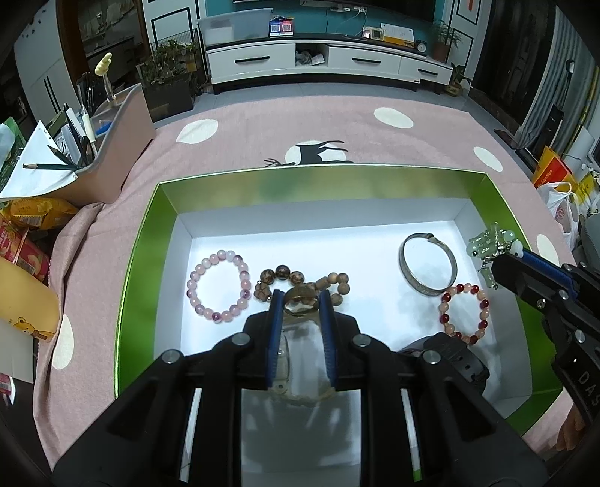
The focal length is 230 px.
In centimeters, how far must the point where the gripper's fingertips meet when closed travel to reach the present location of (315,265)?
5.6

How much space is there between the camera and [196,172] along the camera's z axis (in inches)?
9.80

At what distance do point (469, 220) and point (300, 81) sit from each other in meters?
1.699

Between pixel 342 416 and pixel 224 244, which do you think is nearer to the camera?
pixel 342 416

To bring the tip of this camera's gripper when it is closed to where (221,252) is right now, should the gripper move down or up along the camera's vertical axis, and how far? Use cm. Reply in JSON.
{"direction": "up", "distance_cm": 2.2}

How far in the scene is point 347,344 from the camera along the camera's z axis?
7.9cm

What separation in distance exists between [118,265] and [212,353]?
0.190m

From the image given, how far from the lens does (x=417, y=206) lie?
0.185 metres

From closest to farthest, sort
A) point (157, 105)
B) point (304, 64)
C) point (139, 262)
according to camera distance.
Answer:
point (139, 262)
point (157, 105)
point (304, 64)

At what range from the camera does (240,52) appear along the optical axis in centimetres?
111.8

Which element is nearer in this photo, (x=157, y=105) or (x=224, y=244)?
(x=224, y=244)

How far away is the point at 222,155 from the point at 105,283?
203mm

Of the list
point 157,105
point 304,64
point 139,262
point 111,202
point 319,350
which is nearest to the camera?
point 139,262

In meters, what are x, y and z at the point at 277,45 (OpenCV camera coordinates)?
(-0.148, -1.273, 1.128)

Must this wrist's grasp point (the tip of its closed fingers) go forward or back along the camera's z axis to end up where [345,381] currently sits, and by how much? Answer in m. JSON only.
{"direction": "back", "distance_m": 0.066}

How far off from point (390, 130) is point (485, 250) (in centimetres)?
27.2

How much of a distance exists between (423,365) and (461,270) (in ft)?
0.533

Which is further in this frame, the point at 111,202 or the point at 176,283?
the point at 111,202

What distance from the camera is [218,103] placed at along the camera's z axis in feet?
4.194

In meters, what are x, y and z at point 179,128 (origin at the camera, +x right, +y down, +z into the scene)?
(-0.197, -0.179, 0.311)

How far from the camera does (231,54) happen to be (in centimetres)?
111.3

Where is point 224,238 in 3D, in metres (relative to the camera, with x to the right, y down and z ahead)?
(-0.065, 0.001, 0.192)

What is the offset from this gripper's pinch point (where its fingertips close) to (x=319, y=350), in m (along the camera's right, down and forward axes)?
(0.014, 0.044, 0.016)

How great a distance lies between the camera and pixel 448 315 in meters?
0.153

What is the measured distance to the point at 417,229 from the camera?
0.202m

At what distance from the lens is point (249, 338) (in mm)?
78

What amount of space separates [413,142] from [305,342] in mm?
305
